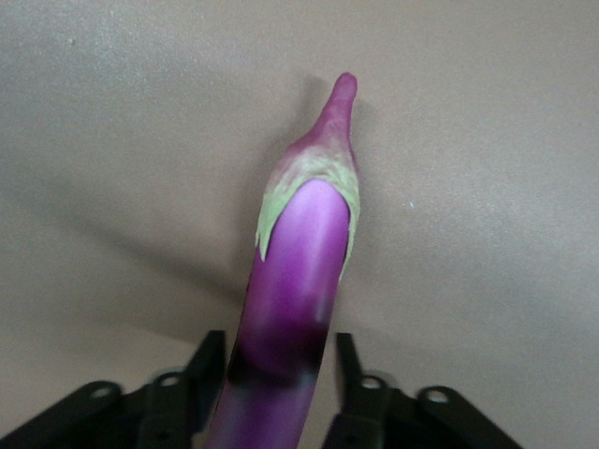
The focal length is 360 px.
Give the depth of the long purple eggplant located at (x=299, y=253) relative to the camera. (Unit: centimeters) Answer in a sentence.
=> From where the picture was taken, the long purple eggplant located at (x=299, y=253) is about 12.8cm away.
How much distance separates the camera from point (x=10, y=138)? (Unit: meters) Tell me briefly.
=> In camera coordinates, point (x=10, y=138) has a depth of 0.149m.
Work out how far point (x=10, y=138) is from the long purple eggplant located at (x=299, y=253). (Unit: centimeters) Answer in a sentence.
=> The distance separating point (x=10, y=138) and the long purple eggplant located at (x=299, y=253) is roughly 13.0cm.
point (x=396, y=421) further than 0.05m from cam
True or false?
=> true
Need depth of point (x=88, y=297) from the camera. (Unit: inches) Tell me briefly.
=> Point (x=88, y=297) sits 6.5in from the camera.
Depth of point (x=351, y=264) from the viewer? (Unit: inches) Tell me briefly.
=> Looking through the camera, point (x=351, y=264) is about 6.6in away.
